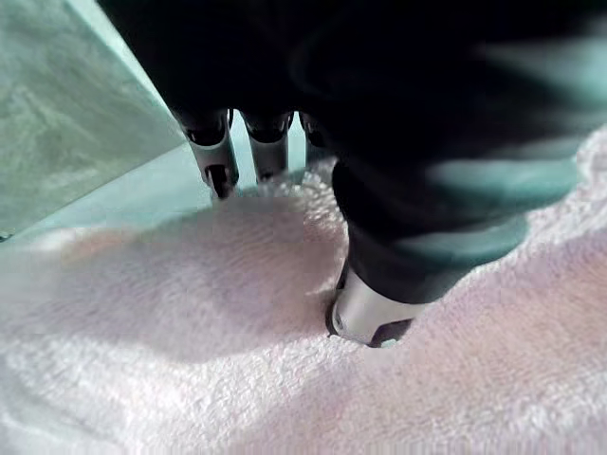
Distance of the point at (x=541, y=63) from the lens, in centimeters? Digits only.
4.3
Distance of the point at (x=550, y=103) from the lens, in centimeters? Digits only.
4.5
Distance of the point at (x=466, y=364) from the lens, in centimeters? Digits only.
10.7
Distance of the point at (x=364, y=240) from the lens, in centimeters? Digits only.
7.2
Distance of the point at (x=86, y=122) from the lens, in centimeters? Digits only.
15.5
Distance of the point at (x=76, y=112) from the lens, in centimeters? Digits only.
15.0
